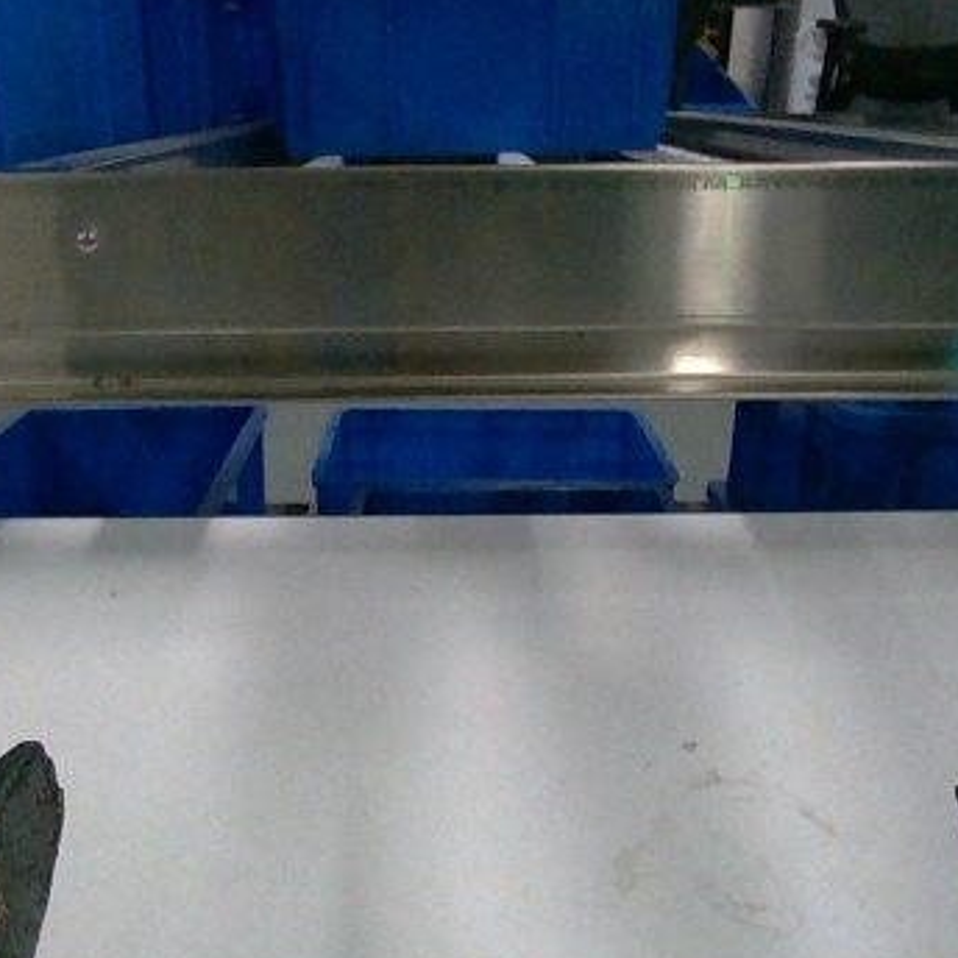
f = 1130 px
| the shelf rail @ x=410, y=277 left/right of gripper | left |
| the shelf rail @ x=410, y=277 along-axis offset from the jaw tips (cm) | 39.1 |
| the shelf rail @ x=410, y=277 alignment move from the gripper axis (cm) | left 1.7; down 8.1 |
